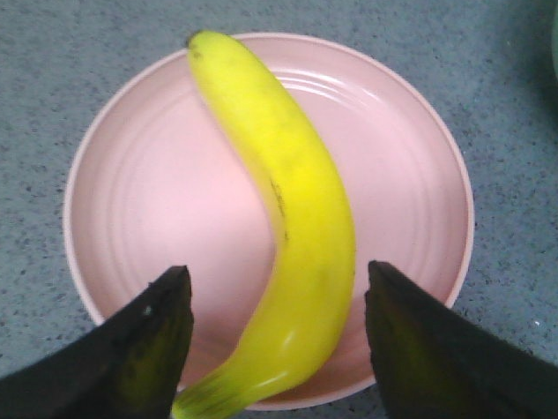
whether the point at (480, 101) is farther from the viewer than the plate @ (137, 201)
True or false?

True

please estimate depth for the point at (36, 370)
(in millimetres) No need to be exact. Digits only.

65

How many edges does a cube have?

A cube has 12 edges.

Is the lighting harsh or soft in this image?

Soft and fairly even

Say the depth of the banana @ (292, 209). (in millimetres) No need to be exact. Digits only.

193

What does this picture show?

It shows a yellow banana on a pink plate, with two dark gripper fingers on either side of its lower part.

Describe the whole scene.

A yellow banana lies across a round pink plate on a grey, speckled surface. Two dark, blurry gripper fingers reach in from the bottom, one on each side of the banana's lower part. Part of a greenish object shows at the upper right edge.

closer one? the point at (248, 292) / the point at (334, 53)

point at (248, 292)

